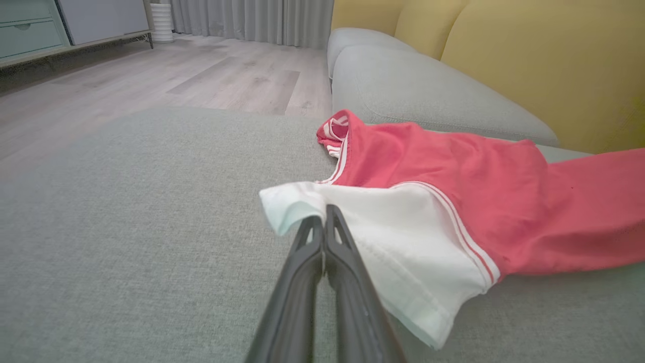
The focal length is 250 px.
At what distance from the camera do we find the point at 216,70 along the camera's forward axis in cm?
195.6

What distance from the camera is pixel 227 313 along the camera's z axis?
151mm

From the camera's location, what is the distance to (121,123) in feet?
1.132

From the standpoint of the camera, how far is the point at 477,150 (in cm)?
26.9

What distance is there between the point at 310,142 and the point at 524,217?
238 millimetres

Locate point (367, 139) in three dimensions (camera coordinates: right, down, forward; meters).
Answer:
(0.046, -0.055, 0.256)

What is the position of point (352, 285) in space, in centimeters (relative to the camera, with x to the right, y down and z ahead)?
(0.8, 2.6, 6.8)

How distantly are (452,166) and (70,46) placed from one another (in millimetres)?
2416

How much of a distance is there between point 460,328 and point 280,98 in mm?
1651

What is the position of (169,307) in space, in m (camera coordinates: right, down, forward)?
(-0.095, 0.072, 0.150)

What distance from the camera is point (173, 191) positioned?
0.226m

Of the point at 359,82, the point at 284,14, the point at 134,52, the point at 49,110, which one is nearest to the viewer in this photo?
the point at 359,82

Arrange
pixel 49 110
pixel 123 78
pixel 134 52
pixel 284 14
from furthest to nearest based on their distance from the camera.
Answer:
1. pixel 284 14
2. pixel 134 52
3. pixel 123 78
4. pixel 49 110

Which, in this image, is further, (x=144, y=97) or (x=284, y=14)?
(x=284, y=14)

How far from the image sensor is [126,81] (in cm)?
155.3

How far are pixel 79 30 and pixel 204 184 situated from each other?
7.578 feet

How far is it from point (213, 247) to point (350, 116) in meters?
0.201

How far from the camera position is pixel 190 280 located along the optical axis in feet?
0.536

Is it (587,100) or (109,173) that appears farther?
(587,100)

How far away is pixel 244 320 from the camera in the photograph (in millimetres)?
149

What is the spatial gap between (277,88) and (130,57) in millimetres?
1415

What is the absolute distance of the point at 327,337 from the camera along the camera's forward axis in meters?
0.146

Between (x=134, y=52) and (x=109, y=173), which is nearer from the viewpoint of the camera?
(x=109, y=173)
